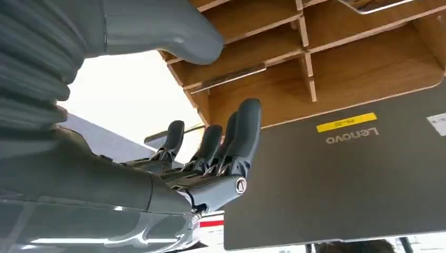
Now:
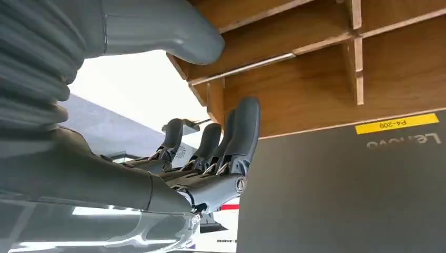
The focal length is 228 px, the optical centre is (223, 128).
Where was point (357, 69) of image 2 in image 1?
[309, 74]
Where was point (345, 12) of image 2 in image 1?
[297, 35]
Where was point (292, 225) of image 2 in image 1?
[270, 211]
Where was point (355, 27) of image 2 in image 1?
[304, 45]
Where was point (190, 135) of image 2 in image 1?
hidden
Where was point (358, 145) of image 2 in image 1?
[319, 141]
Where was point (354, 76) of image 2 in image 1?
[308, 80]
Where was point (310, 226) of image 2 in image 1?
[285, 210]
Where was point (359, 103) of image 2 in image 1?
[313, 100]
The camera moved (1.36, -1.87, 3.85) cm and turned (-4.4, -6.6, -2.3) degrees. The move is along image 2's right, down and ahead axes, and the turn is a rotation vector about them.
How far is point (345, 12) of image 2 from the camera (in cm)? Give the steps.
In image 1: (297, 35)
Lens distortion: small
Corrected for the turn = (297, 35) rotated by (4.4, 6.6, 2.3) degrees = (335, 13)
Parallax in x = 335 - 345 = -10 px
Pixels from centre = 335 - 223 = 112 px
Depth = (focal length * move right - pixels from centre * move ahead) / parallax = (228 * 1.36 - 112 * 3.85) / (-10) = (310.08 - 431.2) / (-10) = -121.12 / (-10) = 12.1 cm
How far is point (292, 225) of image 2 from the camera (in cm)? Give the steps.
In image 1: (270, 211)
Lens distortion: small
Corrected for the turn = (270, 211) rotated by (4.4, 6.6, 2.3) degrees = (294, 196)
Parallax in y = 196 - 225 = -29 px
Pixels from centre = 196 - 128 = 68 px
Depth = (focal length * move down - pixels from centre * move ahead) / parallax = (228 * (-1.87) - 68 * 3.85) / (-29) = (-426.36 - 261.8) / (-29) = -688.16 / (-29) = 23.7 cm
